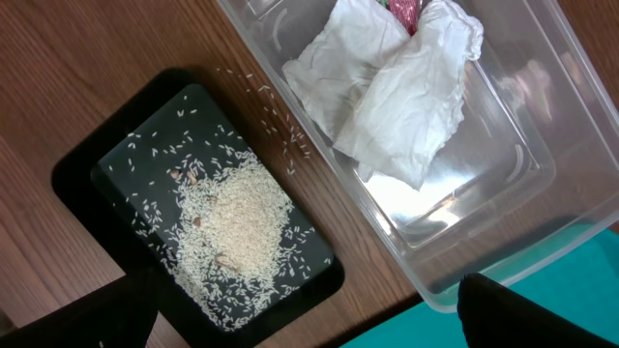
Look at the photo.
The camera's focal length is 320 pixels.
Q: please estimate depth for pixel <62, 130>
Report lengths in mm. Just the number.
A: 341
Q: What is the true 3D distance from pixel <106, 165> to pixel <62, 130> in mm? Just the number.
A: 63
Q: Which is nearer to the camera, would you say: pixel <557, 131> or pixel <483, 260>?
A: pixel <557, 131>
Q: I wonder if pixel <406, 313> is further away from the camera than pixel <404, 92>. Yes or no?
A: yes
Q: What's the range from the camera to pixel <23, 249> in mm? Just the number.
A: 365
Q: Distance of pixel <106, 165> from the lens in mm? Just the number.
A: 342
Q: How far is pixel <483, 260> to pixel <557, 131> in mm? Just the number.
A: 151
